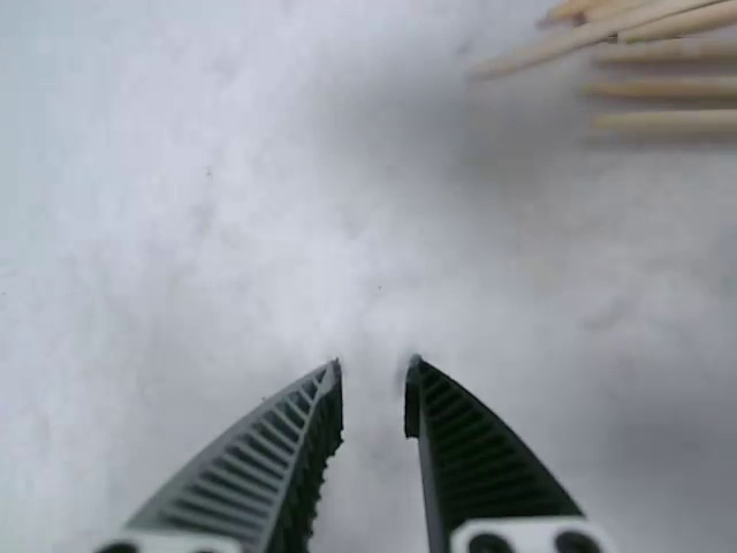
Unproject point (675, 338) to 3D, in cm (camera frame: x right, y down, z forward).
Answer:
(7.4, 1.5, 12.6)

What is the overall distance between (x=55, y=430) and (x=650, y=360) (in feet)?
0.605

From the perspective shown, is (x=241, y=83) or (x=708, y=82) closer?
(x=708, y=82)

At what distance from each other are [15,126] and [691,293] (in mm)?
252

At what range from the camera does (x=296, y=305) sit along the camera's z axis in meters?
0.159

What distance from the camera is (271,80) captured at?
0.181 metres

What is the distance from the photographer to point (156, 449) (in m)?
0.164

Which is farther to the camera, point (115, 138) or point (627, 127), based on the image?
point (115, 138)

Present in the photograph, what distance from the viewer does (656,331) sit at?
0.419 ft

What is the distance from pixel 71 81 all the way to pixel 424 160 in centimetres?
15.5

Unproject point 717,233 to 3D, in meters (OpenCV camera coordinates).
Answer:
(0.086, -0.011, 0.128)

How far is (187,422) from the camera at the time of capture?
0.533 ft

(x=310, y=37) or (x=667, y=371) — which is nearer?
(x=667, y=371)

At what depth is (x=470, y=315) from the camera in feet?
0.467

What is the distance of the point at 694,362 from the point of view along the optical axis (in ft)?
0.407

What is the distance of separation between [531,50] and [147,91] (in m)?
0.139

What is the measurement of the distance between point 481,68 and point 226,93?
0.294 ft

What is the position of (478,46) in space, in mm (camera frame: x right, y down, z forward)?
(33, -70, 158)

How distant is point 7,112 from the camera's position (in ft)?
0.724

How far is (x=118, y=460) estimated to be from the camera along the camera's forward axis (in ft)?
0.548

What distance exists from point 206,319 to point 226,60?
0.310ft
